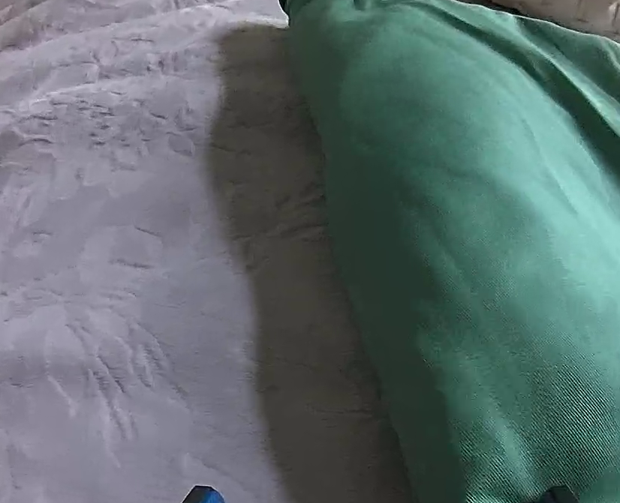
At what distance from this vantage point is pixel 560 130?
17.6 centimetres

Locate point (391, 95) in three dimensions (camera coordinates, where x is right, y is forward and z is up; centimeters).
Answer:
(2.9, 17.4, 6.2)

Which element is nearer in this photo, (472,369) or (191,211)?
(472,369)

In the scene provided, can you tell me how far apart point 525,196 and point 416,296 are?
52mm

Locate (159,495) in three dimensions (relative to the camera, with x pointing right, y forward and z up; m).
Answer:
(-0.051, 0.128, -0.075)

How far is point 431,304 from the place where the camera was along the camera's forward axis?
13.0 cm

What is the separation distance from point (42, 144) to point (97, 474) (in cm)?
18.7

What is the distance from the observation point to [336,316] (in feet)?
0.550

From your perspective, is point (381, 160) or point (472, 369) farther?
point (381, 160)

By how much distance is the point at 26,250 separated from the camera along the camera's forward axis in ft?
0.617

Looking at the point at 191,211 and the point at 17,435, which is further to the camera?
the point at 191,211

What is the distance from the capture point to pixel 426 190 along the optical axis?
0.483ft

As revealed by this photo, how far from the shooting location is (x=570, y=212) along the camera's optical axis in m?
0.144

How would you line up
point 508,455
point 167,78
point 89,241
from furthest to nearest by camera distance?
point 167,78
point 89,241
point 508,455

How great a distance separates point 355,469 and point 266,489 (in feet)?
0.097

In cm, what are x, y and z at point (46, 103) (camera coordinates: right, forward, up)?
(-16.8, 25.4, 10.4)

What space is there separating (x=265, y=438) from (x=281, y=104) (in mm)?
174

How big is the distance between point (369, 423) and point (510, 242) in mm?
74

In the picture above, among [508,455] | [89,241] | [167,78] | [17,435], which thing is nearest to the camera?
[508,455]

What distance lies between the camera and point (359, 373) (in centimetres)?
15.4

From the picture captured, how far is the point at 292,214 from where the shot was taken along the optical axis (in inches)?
7.74

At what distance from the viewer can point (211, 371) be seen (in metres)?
0.154

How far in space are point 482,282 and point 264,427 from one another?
0.083 metres
